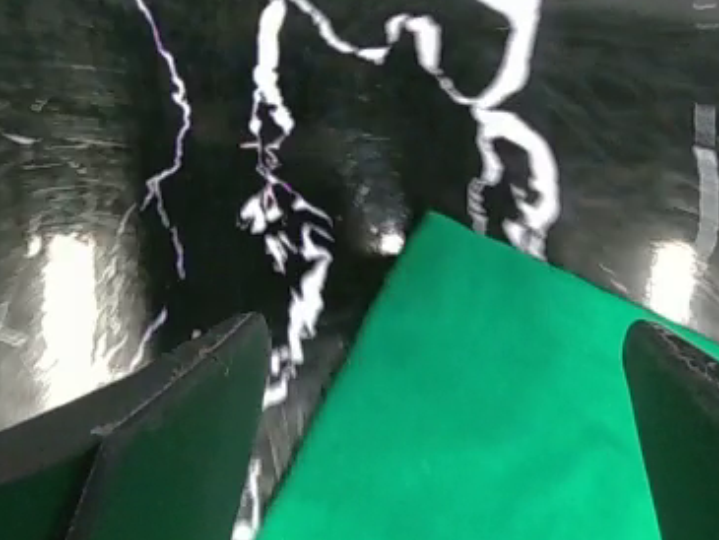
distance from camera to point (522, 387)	17.8cm
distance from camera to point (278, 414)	17.4cm
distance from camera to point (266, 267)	16.6cm
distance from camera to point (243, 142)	15.9cm
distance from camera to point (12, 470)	7.8cm
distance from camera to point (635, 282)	17.7cm
